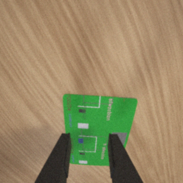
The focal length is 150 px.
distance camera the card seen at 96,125 11.6 cm
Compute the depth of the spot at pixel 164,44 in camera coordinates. 8.3 cm
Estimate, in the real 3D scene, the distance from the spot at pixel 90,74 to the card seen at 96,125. 4.3 cm
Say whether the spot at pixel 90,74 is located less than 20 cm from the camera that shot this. yep
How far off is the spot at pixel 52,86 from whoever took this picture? 10.2 cm
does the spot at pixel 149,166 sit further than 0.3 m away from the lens nope
